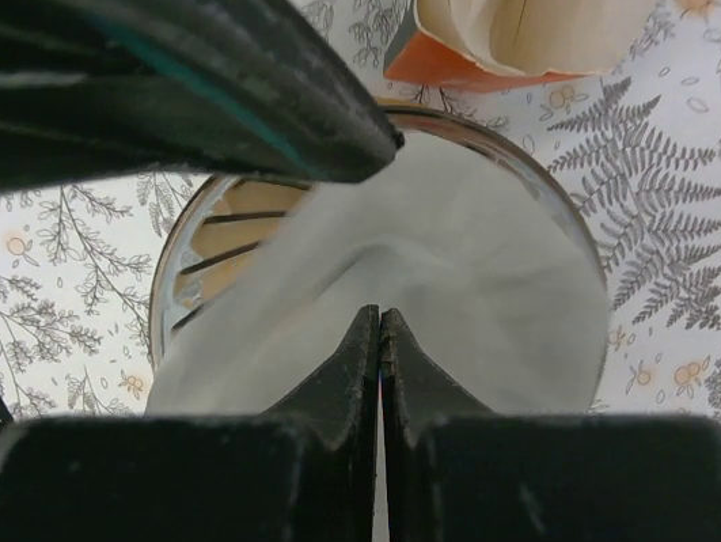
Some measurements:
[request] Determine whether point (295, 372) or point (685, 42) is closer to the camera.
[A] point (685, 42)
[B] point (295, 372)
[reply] B
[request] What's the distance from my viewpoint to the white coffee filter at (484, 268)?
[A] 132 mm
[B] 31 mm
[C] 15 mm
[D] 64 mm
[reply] A
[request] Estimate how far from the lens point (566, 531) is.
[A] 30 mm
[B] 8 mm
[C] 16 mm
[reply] A
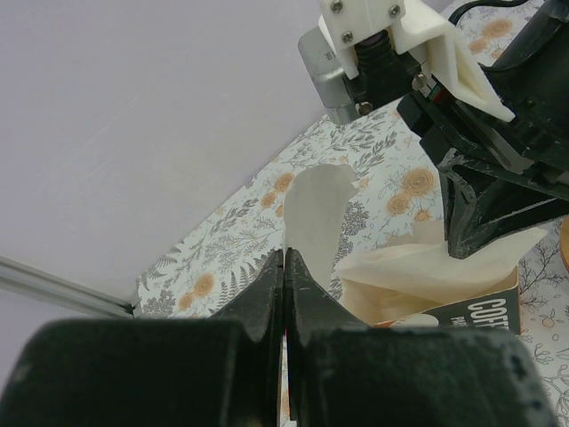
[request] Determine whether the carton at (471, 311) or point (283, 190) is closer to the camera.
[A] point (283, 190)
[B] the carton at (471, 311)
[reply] B
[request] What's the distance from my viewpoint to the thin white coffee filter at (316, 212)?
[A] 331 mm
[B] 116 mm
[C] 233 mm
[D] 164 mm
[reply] D
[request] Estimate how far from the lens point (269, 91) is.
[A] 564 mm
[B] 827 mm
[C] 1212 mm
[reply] A
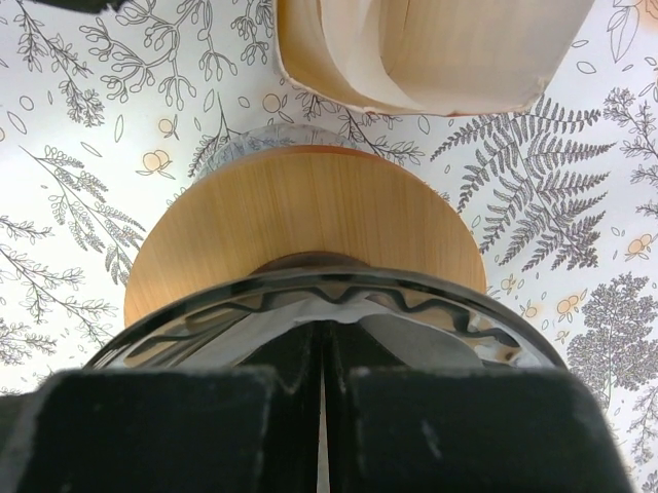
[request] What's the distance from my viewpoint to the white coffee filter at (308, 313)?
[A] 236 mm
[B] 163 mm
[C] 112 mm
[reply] C
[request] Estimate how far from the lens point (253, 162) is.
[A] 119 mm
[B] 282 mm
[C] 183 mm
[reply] A
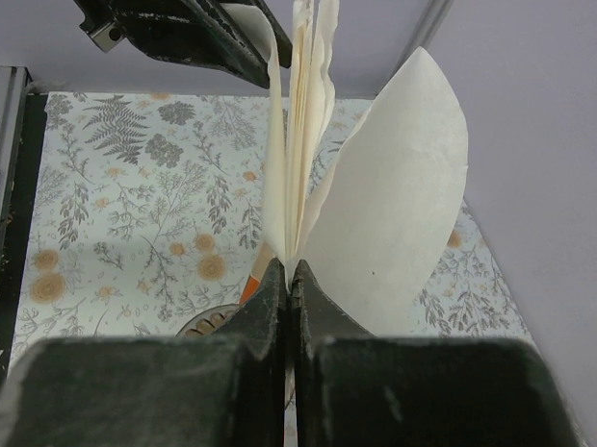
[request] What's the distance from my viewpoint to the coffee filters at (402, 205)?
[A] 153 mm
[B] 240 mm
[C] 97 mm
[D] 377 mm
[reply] A
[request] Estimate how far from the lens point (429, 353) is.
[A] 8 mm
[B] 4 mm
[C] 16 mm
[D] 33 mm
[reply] D
